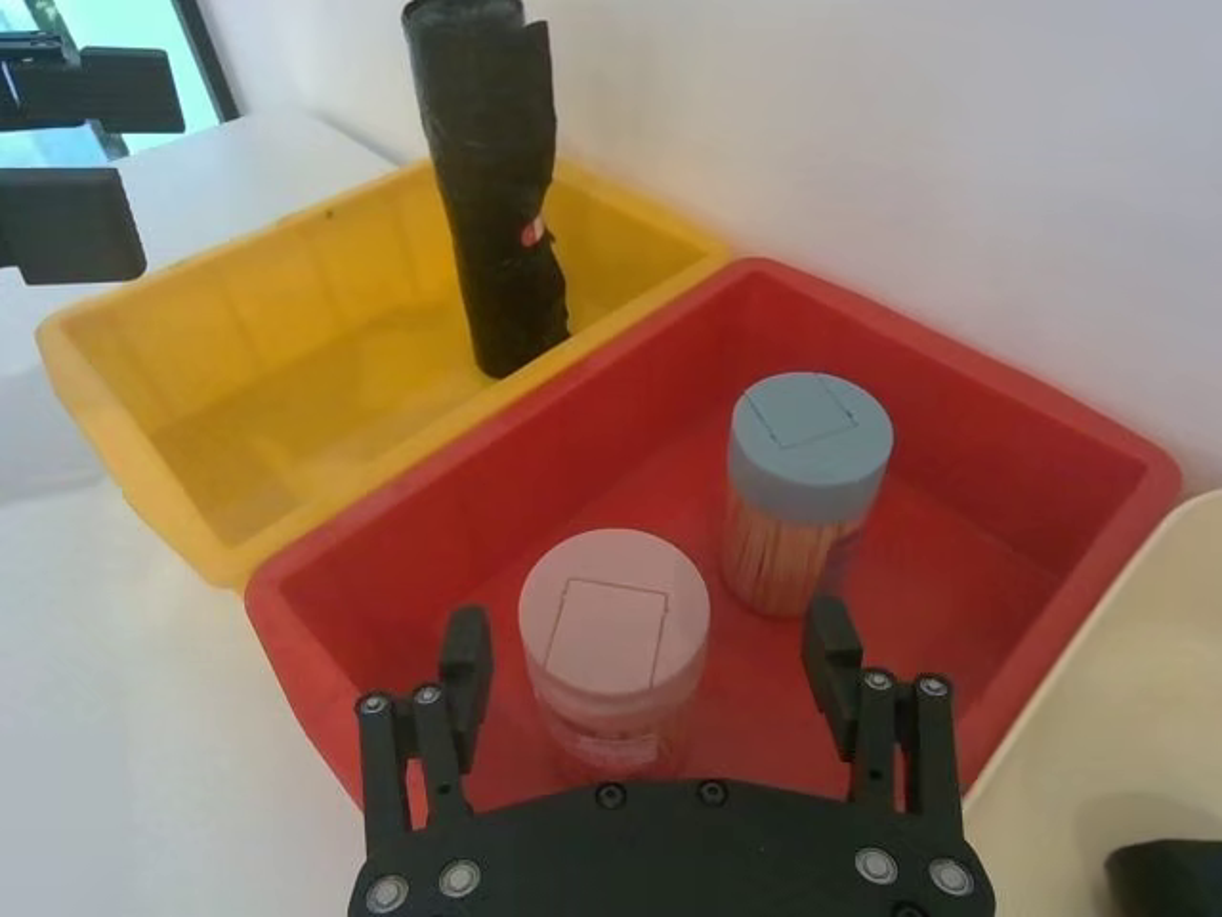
Question: Not the length, the width: how wide is the pink-lidded jar at (611, 631)?
Answer: approx. 4.6 cm

Question: Nearer to camera: the pink-lidded jar at (611, 631), or the bag at (493, 182)?
Answer: the pink-lidded jar

Question: Could you work out the distance between the pink-lidded jar at (611, 631) and the bag at (493, 182)?
Answer: approx. 19.0 cm

Question: The length of the pink-lidded jar at (611, 631) is what?
Answer: approx. 6.7 cm

